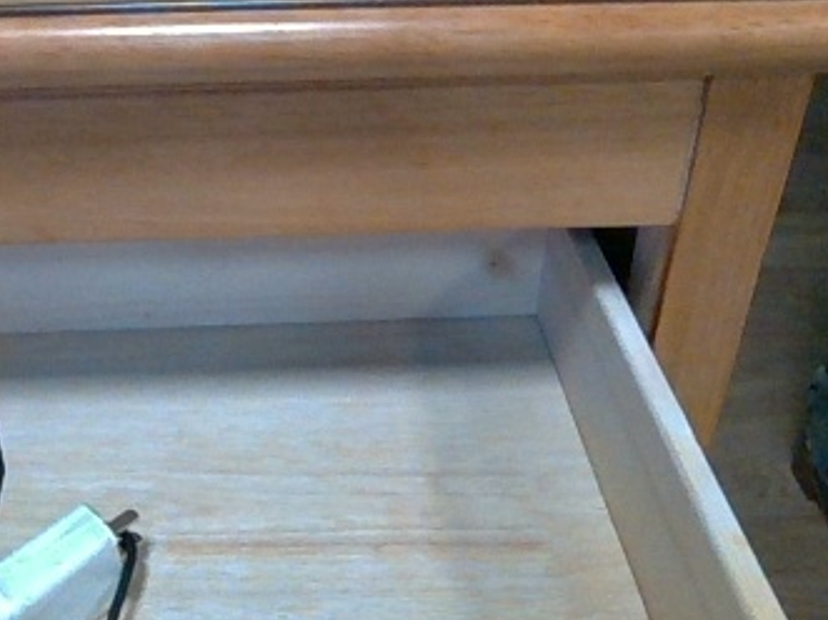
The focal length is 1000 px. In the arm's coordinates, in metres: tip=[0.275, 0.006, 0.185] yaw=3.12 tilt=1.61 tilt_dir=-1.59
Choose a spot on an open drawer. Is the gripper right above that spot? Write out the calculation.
Open drawer: pixel (634, 471)
Where the gripper would land: below the picture
Offset right in the picture: about 0.100 m
Offset up in the picture: about 0.187 m
Picture right, in the arm's axes = (cos(yaw), sin(yaw)) = (cos(3.12), sin(3.12)) = (-1.000, 0.022)
Picture up, in the arm's axes = (-sin(yaw), cos(yaw)) = (-0.022, -1.000)
Move = offset right * picture right + offset up * picture up = 0.100 * (-1.000, 0.022) + 0.187 * (-0.022, -1.000) = (-0.104, -0.185) m
New position = tip + move = (0.275, 0.006) + (-0.104, -0.185) = (0.171, -0.179) m
Distance to move = sqrt((-0.104)^2 + (-0.185)^2) = 0.212 m
Lined up (within 0.02 m)? 0.212 >= 0.02, so no
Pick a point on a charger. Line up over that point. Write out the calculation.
Charger: pixel (51, 588)
Where the gripper would land: below the picture
Offset right in the picture: about -0.095 m
Offset up in the picture: about 0.144 m
Picture right, in the arm's axes = (cos(yaw), sin(yaw)) = (cos(3.12), sin(3.12)) = (-1.000, 0.022)
Picture up, in the arm's axes = (-sin(yaw), cos(yaw)) = (-0.022, -1.000)
Move = offset right * picture right + offset up * picture up = -0.095 * (-1.000, 0.022) + 0.144 * (-0.022, -1.000) = (0.092, -0.146) m
New position = tip + move = (0.275, 0.006) + (0.092, -0.146) = (0.367, -0.140) m
Distance to move = sqrt(0.092^2 + (-0.146)^2) = 0.173 m
Lined up to begin with (within 0.02 m)? 0.173 >= 0.02, so no
